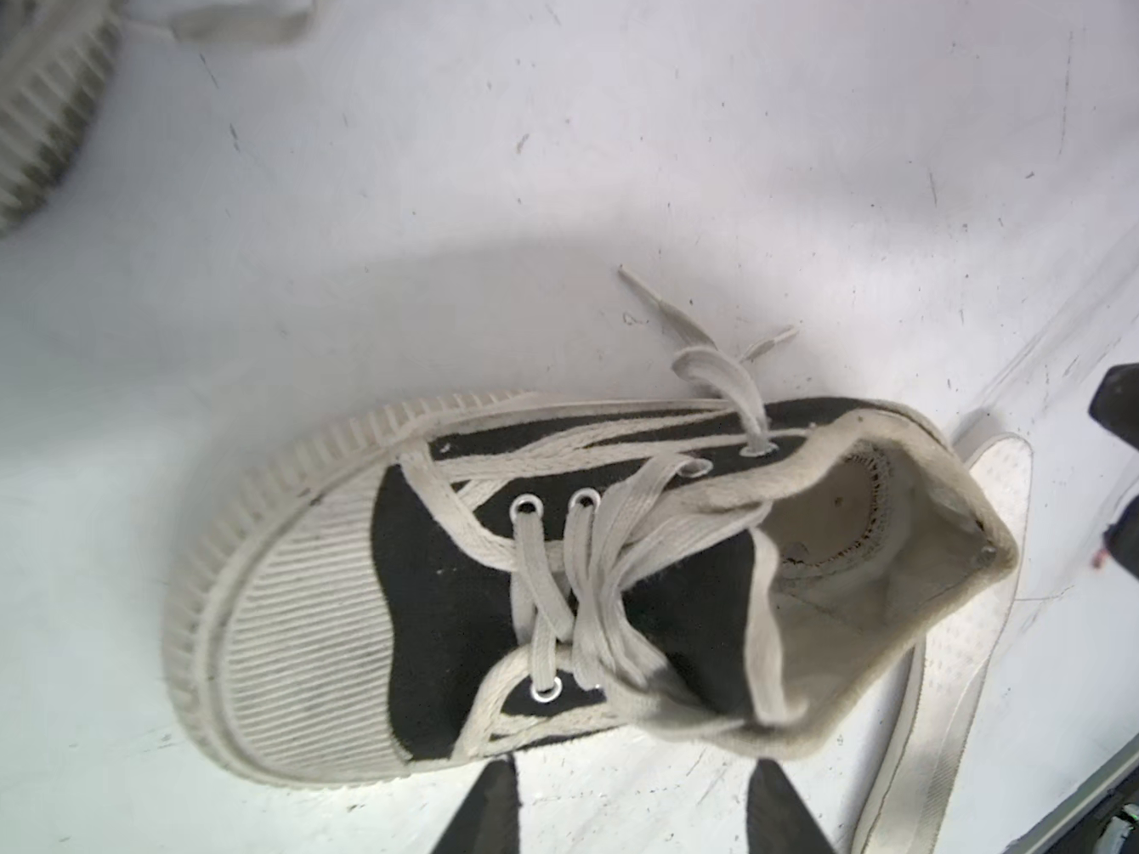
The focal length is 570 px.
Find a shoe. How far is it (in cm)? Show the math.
Location: (493, 574)
Endpoints: (222, 764), (917, 414)
Size in the image = sqrt((917 - 222)^2 + (764 - 414)^2) = 778 px
Real size: about 19.8 cm
Depth = focal length * real size / size in the image = 570 * 19.8 / 778 = 14.5 cm
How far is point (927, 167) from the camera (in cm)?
25.6
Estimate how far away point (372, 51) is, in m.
0.155
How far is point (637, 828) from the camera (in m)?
0.234
